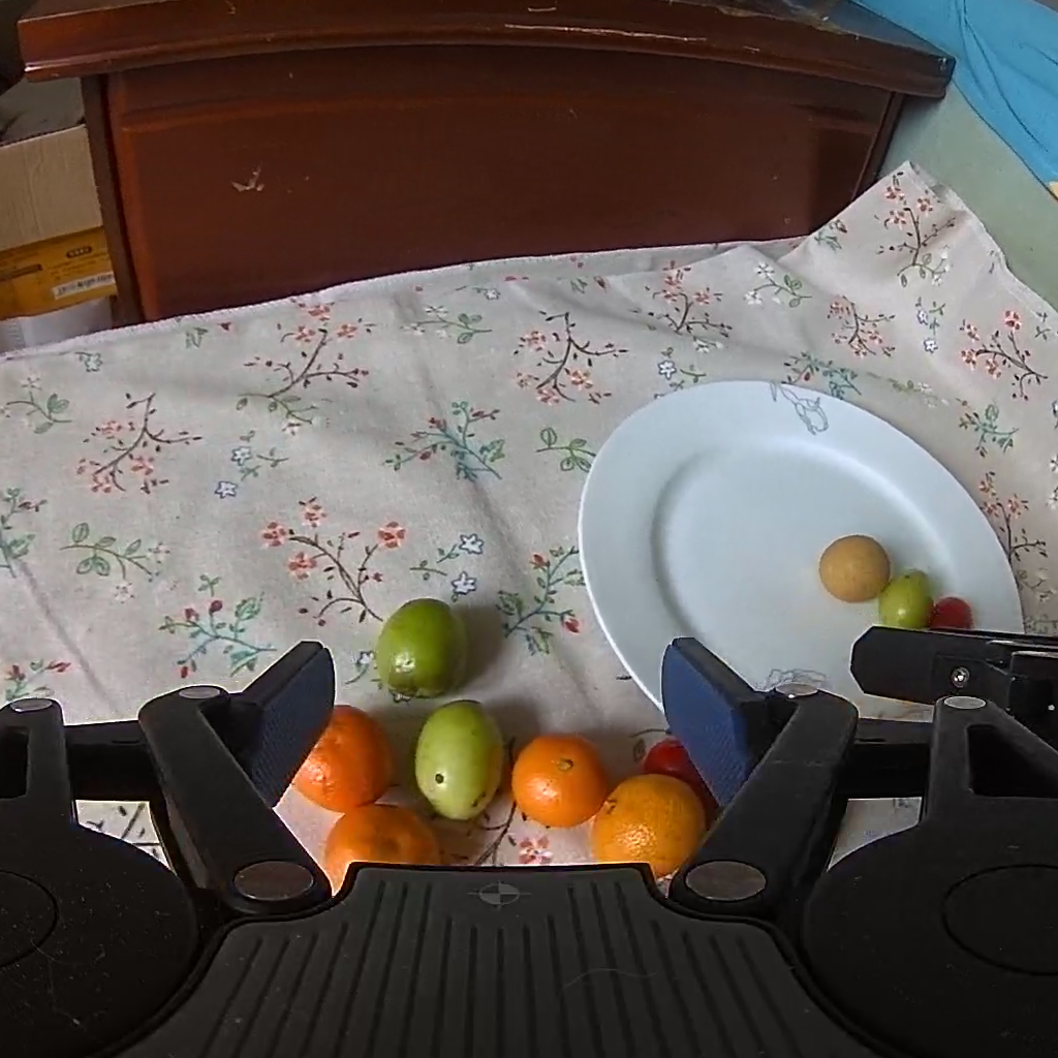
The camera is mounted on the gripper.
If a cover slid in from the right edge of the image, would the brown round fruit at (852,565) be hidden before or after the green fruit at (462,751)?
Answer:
before
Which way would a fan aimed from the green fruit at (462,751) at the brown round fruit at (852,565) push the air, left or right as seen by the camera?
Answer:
right
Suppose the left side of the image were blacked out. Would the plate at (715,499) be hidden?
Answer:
no
